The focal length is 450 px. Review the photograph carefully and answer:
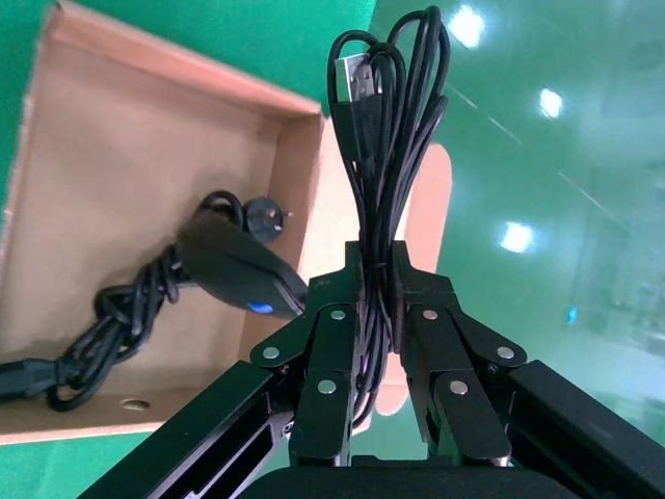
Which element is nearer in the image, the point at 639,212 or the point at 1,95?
the point at 1,95

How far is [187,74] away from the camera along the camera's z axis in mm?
311

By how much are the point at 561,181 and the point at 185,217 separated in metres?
1.827

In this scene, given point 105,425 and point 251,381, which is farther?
point 105,425

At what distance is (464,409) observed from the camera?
3.19 inches

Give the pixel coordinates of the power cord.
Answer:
[114, 313]

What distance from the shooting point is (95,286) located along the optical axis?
0.307 meters

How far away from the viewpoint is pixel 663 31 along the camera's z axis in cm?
229.3

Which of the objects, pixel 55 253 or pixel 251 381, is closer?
pixel 251 381

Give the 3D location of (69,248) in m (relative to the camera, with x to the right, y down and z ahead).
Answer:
(-0.168, 0.000, 0.295)

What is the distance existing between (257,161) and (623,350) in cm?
254.8

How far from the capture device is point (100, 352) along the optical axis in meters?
0.300

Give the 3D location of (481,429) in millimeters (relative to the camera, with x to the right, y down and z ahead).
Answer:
(26, 31, 76)

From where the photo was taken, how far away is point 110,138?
11.96 inches

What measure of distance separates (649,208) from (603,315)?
72.4cm

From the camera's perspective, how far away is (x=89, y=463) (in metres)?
0.316

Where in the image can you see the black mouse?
(239,272)

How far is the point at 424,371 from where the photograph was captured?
0.318 feet

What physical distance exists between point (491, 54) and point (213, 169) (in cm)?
141.9
